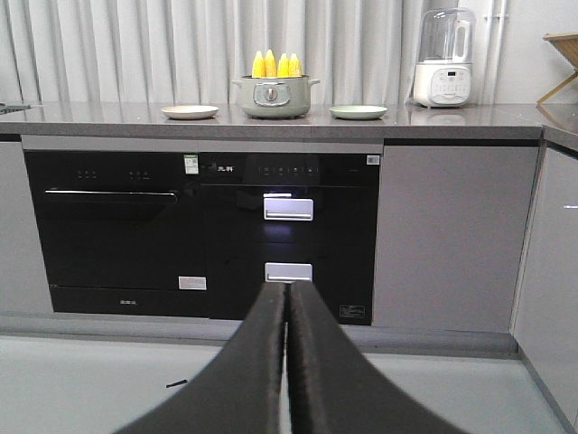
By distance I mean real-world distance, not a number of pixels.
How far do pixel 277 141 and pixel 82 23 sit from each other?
48.16 inches

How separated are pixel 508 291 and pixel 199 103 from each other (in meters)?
1.466

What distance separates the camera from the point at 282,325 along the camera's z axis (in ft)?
0.307

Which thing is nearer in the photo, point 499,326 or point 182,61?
point 499,326

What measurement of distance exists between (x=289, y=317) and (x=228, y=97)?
2013 millimetres

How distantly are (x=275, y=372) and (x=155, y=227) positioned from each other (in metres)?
1.541

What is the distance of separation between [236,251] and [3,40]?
4.881ft

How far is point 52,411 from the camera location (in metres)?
1.369

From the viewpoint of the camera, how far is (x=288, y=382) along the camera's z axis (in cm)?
10.5

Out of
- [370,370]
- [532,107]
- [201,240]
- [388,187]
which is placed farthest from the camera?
[532,107]

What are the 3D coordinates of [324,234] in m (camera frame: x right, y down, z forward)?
(0.119, 0.101, 1.510)

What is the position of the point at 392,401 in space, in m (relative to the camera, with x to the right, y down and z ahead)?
(0.015, 0.029, 0.067)

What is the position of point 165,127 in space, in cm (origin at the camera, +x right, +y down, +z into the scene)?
(-39.2, -24.4, 142.5)

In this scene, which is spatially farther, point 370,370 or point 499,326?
point 499,326

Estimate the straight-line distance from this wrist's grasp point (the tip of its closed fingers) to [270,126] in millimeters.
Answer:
1301

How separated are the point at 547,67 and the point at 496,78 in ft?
0.674

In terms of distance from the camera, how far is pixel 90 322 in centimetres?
171.0

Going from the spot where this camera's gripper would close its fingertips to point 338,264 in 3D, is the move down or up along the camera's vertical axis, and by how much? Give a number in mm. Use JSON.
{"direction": "down", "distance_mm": 176}

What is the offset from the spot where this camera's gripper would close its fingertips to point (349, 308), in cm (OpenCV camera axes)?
(21.2, 34.0, 147.8)

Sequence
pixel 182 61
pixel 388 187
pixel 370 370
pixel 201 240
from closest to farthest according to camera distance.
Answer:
1. pixel 370 370
2. pixel 388 187
3. pixel 201 240
4. pixel 182 61

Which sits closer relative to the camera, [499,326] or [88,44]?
[499,326]

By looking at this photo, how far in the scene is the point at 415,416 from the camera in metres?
0.062

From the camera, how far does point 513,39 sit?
6.002 feet

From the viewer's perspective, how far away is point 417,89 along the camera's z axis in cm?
180.6

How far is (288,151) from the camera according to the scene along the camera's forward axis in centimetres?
142.2

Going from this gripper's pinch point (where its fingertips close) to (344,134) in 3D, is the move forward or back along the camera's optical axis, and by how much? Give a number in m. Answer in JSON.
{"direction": "forward", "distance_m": 1.254}

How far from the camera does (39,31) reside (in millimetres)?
1999
